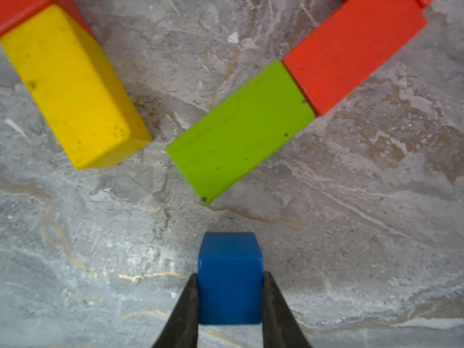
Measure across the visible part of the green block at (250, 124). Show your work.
Real size ≈ 6.3 cm
Edge pixels: (185, 177), (298, 87)
Size in pixels = √((298 − 185)² + (177 − 87)²) = 144 px
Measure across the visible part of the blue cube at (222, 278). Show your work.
Real size ≈ 2.9 cm
Edge pixels: (197, 278), (262, 278)
Size in pixels = 262 − 197 = 65 px
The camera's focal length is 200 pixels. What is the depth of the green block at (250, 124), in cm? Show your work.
Distance = focal length × real size / size in pixels = 200 × 6.3 / 144 = 8.8 cm
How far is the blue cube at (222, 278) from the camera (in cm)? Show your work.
Distance = focal length × real size / size in pixels = 200 × 2.9 / 65 = 8.9 cm
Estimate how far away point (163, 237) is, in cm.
11.7
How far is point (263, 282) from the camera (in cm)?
8.7
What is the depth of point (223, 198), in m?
0.12
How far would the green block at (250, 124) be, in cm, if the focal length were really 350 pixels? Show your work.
Distance = focal length × real size / size in pixels = 350 × 6.3 / 144 = 15.3 cm
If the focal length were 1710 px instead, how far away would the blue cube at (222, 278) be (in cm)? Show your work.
Distance = focal length × real size / size in pixels = 1710 × 2.9 / 65 = 76.3 cm
